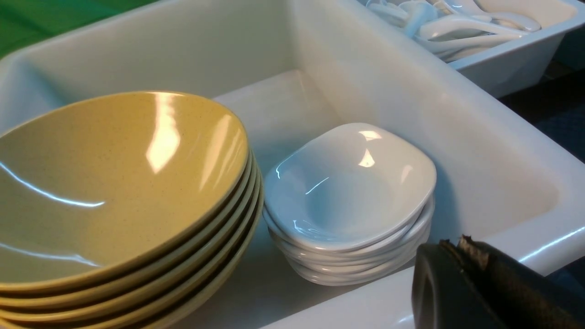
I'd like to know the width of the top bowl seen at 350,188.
About 4.9in.
